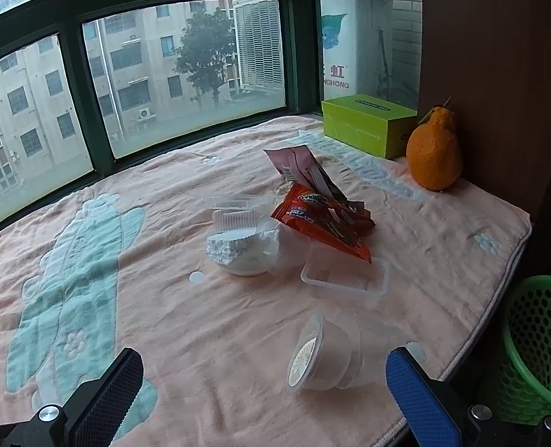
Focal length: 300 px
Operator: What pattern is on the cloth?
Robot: It has light-blue patches with pale flower shapes on a pink background.
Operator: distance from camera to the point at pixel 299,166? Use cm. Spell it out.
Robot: thirty-five centimetres
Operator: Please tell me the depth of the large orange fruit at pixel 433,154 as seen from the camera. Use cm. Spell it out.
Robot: forty-four centimetres
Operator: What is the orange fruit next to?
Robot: A green box
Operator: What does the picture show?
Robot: A pink and light-blue cloth by a window holds clear plastic containers, crumpled wrappers, a box and a fruit, with two dark gripper fingertips in the foreground.
